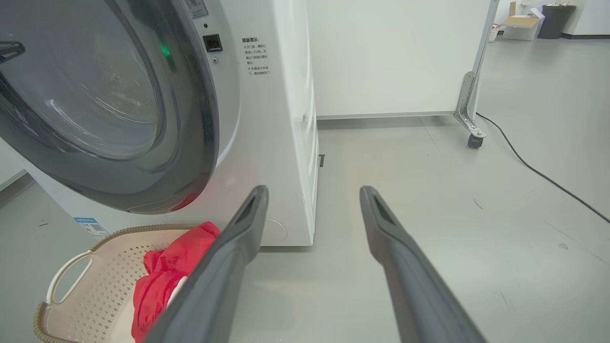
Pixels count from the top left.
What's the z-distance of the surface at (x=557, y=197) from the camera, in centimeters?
It's roughly 59.5 centimeters from the lens.
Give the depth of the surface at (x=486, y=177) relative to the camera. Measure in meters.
That's 0.686 meters.
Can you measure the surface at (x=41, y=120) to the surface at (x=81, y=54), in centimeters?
About 12.9 centimeters, straight-line.
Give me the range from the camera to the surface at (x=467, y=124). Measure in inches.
Somewhere near 32.1 inches.
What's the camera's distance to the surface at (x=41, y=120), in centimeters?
Depth: 35.5 centimeters.
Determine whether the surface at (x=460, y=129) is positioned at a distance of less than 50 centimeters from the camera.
Nope
